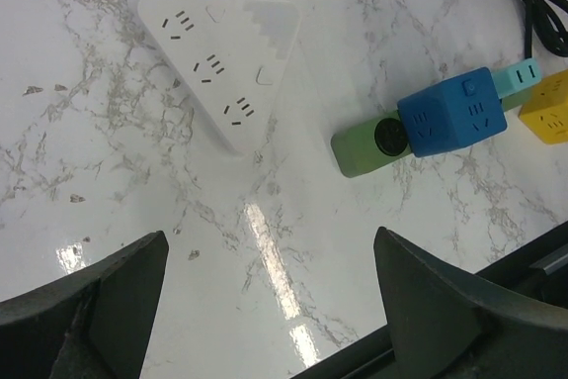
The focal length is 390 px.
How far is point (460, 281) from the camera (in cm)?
9.3
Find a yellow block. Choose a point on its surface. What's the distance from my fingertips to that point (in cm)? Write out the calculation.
Where the fingertips would meet: at (269, 240), depth ~ 14.9 cm
Yellow block: at (554, 111), depth ~ 42.6 cm
Forward = object depth - fingertip depth = 42.6 - 14.9 = 27.7 cm
Right of the fingertips ~ 31.5 cm
Down from the fingertips ~ -10.9 cm
Straight-line distance = sqrt(forward**2 + right**2 + down**2) = sqrt(27.7**2 + 31.5**2 + (-10.9)**2) = 43.3 cm
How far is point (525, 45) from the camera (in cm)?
47.4
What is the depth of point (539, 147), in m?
0.47
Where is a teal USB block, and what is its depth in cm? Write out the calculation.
Position in the image: (517, 77)
Edge pixels: (512, 65), (522, 90)
Size in pixels = sqrt((522 - 512)**2 + (90 - 65)**2) = 27 px
Actual size ~ 2.5 cm
Depth = focal length * actual size / size in pixels = 390 * 2.5 / 27 = 36.1 cm
